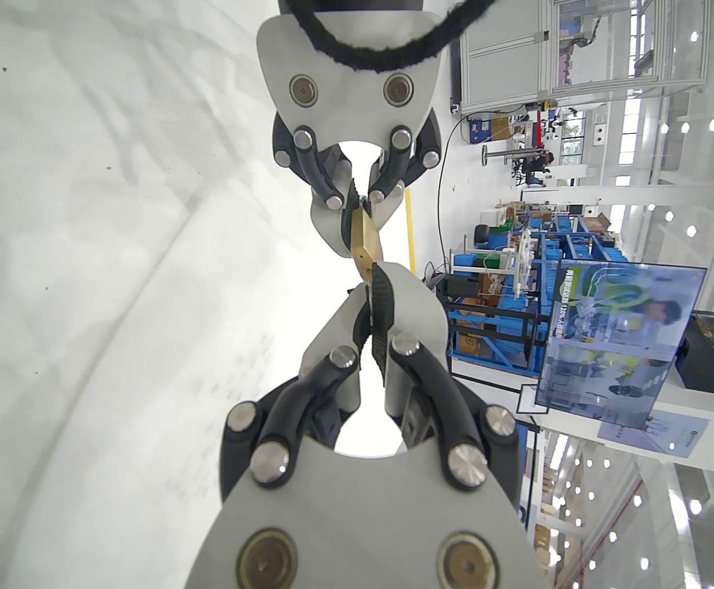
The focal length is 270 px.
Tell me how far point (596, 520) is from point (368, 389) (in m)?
8.397

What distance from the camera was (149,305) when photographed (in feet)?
0.556

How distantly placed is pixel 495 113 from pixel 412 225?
1846 mm

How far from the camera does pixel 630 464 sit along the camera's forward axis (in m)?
4.473

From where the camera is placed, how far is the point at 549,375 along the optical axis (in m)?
2.168

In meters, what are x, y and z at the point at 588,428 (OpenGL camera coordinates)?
(2.425, -1.546, -2.647)

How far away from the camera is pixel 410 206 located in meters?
2.053

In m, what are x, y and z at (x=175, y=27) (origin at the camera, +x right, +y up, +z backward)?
(-0.126, 0.175, -0.160)

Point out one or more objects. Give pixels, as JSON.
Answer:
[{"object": "lock", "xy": [364, 240]}]

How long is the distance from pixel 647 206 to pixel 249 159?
8154mm

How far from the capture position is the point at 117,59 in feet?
0.454

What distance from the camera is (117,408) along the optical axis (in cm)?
15.7

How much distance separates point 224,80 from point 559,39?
3110mm

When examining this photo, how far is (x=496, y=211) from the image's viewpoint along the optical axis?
4.205 metres

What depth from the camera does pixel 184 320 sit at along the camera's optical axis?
189 millimetres

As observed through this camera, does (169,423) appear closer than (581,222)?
Yes

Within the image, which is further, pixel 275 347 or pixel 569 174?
pixel 569 174

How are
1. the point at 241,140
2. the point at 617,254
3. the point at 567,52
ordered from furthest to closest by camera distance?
the point at 617,254 → the point at 567,52 → the point at 241,140
